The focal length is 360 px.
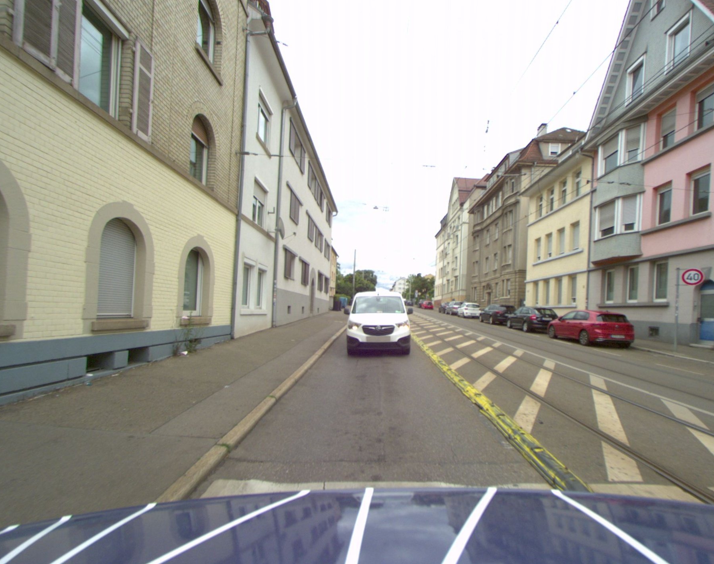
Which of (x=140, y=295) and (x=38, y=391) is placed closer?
(x=38, y=391)

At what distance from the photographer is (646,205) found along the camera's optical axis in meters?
16.5

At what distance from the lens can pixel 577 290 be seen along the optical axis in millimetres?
22001

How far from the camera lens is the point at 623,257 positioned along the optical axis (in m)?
17.0

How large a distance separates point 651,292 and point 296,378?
54.7ft

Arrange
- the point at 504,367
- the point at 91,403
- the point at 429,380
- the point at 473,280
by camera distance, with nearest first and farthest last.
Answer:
the point at 91,403, the point at 429,380, the point at 504,367, the point at 473,280

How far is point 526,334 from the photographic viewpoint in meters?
19.5

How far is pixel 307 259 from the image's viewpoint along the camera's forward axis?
2188cm

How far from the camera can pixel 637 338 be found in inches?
517

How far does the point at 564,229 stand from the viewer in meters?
23.7

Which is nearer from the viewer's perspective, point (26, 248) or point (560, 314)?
point (26, 248)

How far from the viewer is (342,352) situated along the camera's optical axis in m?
11.2

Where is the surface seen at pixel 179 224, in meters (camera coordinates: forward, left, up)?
(8.20, 3.84, 1.22)

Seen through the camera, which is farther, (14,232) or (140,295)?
(140,295)

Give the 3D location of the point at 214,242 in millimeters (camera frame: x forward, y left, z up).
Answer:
(9839, 3749, 1004)

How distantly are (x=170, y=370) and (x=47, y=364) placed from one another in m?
2.53

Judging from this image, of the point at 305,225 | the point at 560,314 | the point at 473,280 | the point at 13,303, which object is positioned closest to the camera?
the point at 13,303

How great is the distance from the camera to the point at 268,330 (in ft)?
48.3

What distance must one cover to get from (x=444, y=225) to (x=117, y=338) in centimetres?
6920

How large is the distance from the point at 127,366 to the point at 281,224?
8540 millimetres

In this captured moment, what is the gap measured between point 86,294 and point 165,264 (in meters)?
2.15

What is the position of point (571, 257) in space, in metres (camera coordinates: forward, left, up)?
(22.64, -13.63, 1.52)

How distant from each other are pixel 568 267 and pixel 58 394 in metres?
25.2
